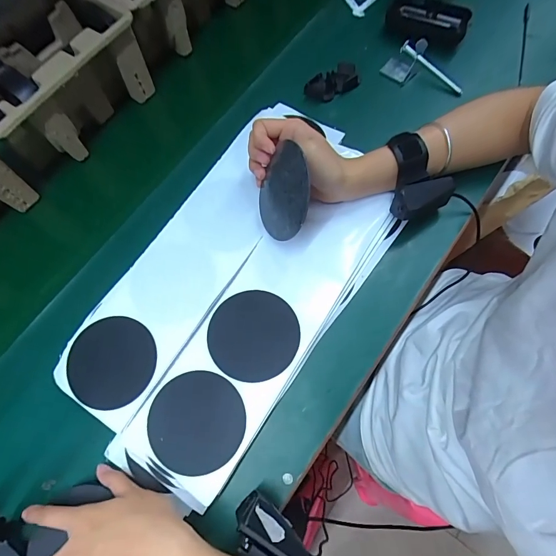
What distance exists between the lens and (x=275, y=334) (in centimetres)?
37.2

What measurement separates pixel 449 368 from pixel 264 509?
0.25m

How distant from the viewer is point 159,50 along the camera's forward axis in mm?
541

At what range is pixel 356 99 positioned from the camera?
50.1 cm

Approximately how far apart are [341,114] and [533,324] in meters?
0.36

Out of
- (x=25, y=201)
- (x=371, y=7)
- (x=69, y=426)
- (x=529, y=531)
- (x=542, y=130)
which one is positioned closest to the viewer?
(x=529, y=531)

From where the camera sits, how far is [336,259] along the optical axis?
41.1 centimetres

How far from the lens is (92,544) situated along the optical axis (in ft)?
0.93

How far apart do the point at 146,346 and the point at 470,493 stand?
1.228 feet

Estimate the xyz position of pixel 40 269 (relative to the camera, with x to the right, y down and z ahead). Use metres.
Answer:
(-0.361, -0.012, 0.552)

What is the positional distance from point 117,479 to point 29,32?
0.57m

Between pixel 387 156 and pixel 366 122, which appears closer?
pixel 387 156

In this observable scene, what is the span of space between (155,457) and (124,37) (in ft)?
1.63

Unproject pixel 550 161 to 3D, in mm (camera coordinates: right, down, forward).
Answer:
(249, -106, 330)

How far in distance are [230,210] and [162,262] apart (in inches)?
3.83

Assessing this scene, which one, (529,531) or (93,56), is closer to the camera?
(529,531)

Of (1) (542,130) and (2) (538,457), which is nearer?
(2) (538,457)

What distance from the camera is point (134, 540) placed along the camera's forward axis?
0.27 metres

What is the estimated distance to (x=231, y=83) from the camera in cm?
86.1

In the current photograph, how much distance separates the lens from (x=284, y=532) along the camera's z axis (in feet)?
0.99

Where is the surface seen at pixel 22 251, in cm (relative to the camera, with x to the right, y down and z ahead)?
(-37.1, -3.8, 52.8)

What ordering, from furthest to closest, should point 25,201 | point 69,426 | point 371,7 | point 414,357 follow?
point 371,7 → point 25,201 → point 414,357 → point 69,426

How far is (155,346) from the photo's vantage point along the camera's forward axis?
377 millimetres
